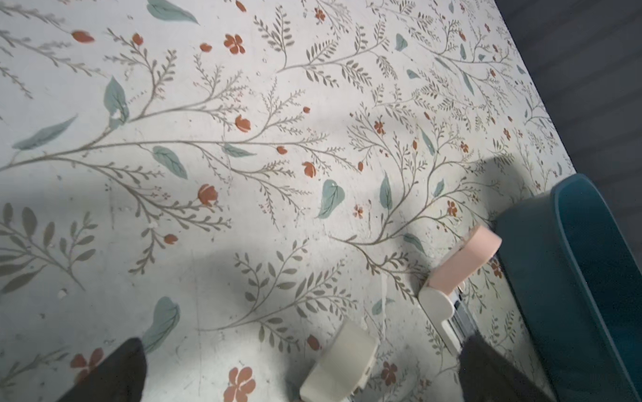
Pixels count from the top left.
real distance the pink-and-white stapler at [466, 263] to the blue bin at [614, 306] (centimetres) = 32.4
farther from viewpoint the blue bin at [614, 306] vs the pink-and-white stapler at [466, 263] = blue bin
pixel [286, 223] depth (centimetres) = 20.7
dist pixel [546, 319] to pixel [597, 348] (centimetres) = 3.8
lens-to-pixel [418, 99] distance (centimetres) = 34.6
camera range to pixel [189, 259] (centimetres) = 16.6
